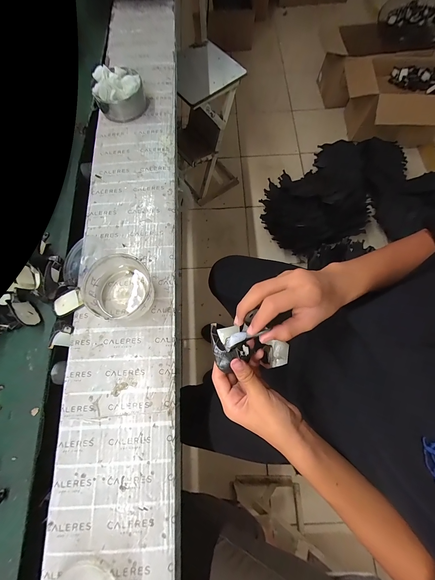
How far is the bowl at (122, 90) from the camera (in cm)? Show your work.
Edges: (120, 66), (120, 122)
True size ≈ 13.8 cm
Apparent size = 122 − 66 = 56 px
Focal length ≈ 240 px
Distance from the camera = focal length × true size / apparent size = 240 × 13.8 / 56 = 59.1 cm
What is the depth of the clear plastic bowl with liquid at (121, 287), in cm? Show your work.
Edges: (79, 290), (154, 290)
True size ≈ 13.8 cm
Apparent size = 154 − 79 = 75 px
Distance from the camera = focal length × true size / apparent size = 240 × 13.8 / 75 = 44.2 cm
